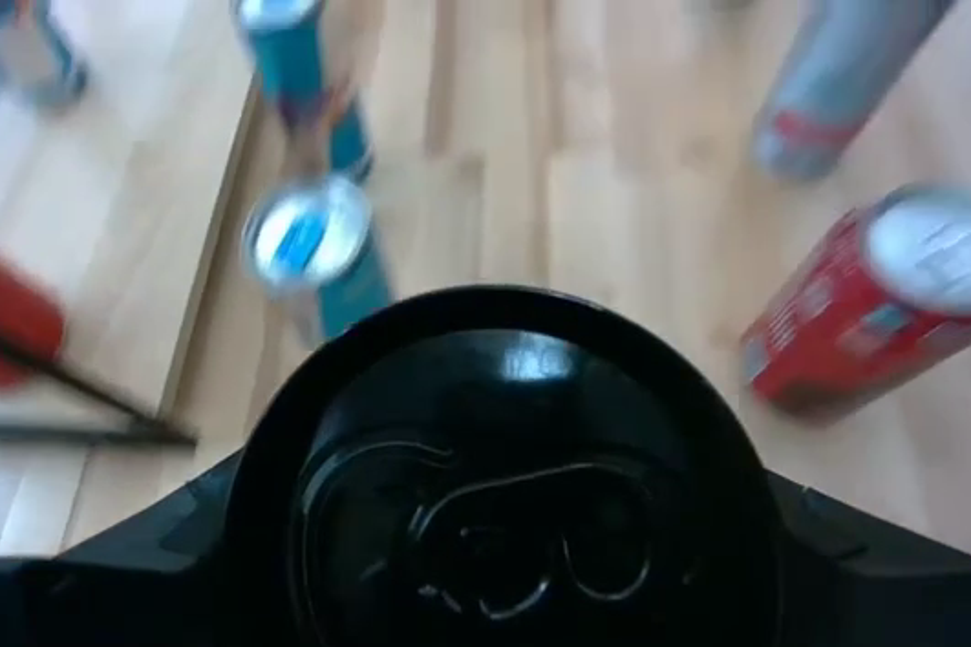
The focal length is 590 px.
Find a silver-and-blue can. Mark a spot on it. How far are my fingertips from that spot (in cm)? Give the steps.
Where the fingertips would meet: at (477, 438), depth: about 11.0 cm
Silver-and-blue can: at (300, 46), depth: about 30.9 cm
Forward = object depth - fingertip depth = 30.9 - 11.0 = 19.9 cm
Right of the fingertips: about -7.4 cm
Down from the fingertips: about -17.0 cm
Straight-line distance = sqrt(forward^2 + right^2 + down^2) = sqrt(19.9^2 + (-7.4)^2 + (-17.0)^2) = 27.2 cm
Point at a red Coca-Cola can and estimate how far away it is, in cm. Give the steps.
Position in the image: (885, 304)
Edges: (836, 225), (918, 372)
Size in the image = sqrt((918 - 836)^2 + (372 - 225)^2) = 168 px
Physical size: about 6.5 cm
Depth = focal length * physical size / size in the image = 590 * 6.5 / 168 = 22.8 cm
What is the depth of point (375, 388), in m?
0.08
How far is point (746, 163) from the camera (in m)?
0.38
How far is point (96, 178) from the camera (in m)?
0.39
